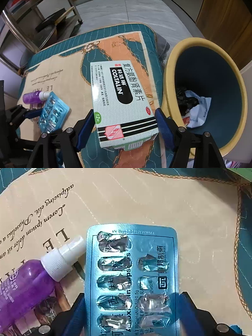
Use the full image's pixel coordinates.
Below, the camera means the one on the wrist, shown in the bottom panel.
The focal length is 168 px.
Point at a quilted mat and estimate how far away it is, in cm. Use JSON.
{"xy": [161, 199], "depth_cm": 14.3}
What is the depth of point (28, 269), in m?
0.10
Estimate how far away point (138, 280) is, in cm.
11.1
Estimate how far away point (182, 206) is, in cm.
14.1
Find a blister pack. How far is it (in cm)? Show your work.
Position in the image: (131, 289)
Edges: (85, 294), (178, 294)
Size in pixels = 178 − 85 = 93 px
Physical size ≈ 6.4 cm
Distance from the camera = focal length × physical size / size in pixels = 168 × 6.4 / 93 = 11.6 cm
